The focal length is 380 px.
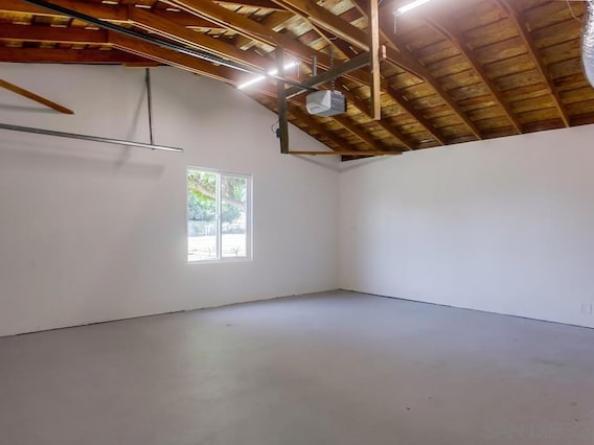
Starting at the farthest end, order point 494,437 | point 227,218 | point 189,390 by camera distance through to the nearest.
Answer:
point 227,218
point 189,390
point 494,437

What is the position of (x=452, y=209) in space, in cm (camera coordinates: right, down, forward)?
(277, -23, 671)

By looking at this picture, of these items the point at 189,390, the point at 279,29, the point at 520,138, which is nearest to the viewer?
the point at 189,390

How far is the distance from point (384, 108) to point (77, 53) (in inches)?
180

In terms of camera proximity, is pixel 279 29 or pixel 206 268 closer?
pixel 279 29

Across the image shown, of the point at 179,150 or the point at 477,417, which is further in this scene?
the point at 179,150

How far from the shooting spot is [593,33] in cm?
300

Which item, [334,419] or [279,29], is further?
[279,29]

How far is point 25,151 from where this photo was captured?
5034 mm

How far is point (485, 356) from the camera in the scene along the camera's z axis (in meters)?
4.00

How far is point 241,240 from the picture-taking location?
23.7 ft

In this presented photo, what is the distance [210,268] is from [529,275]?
515 centimetres

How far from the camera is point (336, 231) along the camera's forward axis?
28.3 feet

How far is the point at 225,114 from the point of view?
6.91 m

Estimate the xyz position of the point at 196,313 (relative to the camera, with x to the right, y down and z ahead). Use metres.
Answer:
(-1.59, 1.45, 6.10)

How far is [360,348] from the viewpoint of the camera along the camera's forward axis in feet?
14.1

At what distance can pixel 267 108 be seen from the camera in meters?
7.49

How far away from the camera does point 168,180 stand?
20.5 feet

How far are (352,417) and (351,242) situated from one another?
582 cm

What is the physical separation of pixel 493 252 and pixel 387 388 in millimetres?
3948

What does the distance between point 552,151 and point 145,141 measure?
20.3 ft

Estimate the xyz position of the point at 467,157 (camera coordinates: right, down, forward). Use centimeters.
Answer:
(297, -113, 653)

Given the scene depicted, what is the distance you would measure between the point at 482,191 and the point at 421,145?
1.52 metres
